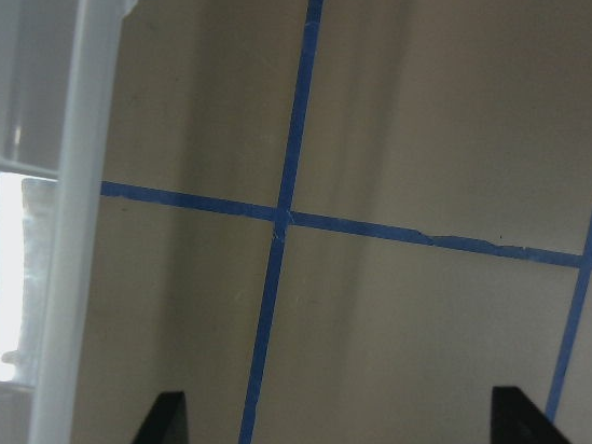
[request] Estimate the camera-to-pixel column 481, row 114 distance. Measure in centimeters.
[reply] 36.4
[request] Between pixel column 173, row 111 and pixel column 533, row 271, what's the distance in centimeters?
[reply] 29.4
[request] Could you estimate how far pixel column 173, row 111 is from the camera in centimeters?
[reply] 35.1
